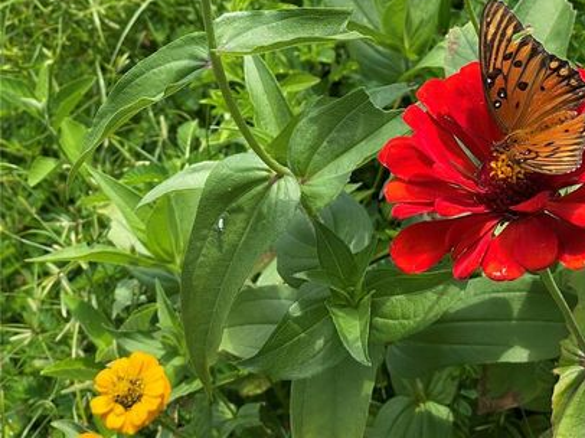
How far off is the green leaf at pixel <229, 245> from whoever took this picture? In cm, please.
Answer: Close to 61.8 cm.
How far does the spot at <490, 128> lie from the point of view of this shot? In cm, please.
Answer: Estimated at 57.2 cm.
How far away from the viewer does the spot at <536, 81> sit? In cm, please.
Answer: Estimated at 53.9 cm.
Along the viewing direction, how far away is the spot at <503, 130>? In cm, please.
Answer: Depth: 55.8 cm.
At what distance from the camera does the spot at <209, 271> appear? In cm, please.
Answer: Estimated at 61.3 cm.
